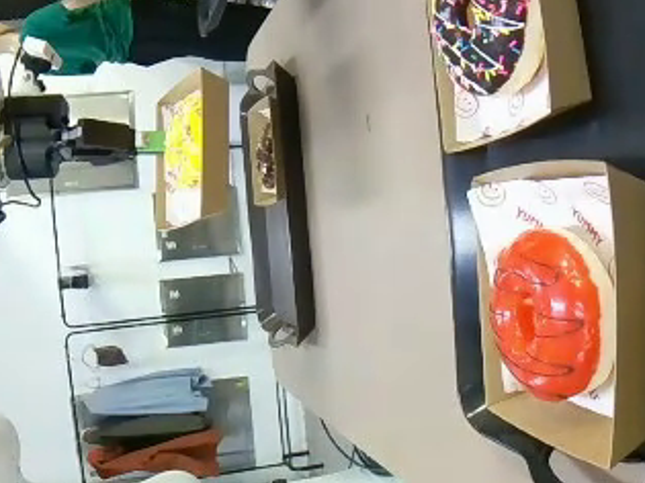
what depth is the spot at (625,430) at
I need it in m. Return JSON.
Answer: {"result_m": 0.326}
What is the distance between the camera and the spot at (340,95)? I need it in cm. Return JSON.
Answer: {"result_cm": 78.8}
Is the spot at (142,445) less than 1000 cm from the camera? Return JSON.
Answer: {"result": true}
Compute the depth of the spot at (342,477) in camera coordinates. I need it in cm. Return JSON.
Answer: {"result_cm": 112.7}
